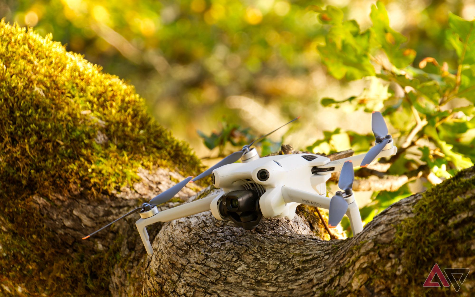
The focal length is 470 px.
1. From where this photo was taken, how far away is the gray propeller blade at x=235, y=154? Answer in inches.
20.8
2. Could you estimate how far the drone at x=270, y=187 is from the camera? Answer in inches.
17.8
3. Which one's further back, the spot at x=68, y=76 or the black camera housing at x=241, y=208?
spot at x=68, y=76
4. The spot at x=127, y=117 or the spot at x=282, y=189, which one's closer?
spot at x=282, y=189
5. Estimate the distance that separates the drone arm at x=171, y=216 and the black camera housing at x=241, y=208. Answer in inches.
3.3
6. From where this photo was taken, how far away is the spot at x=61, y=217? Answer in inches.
22.9
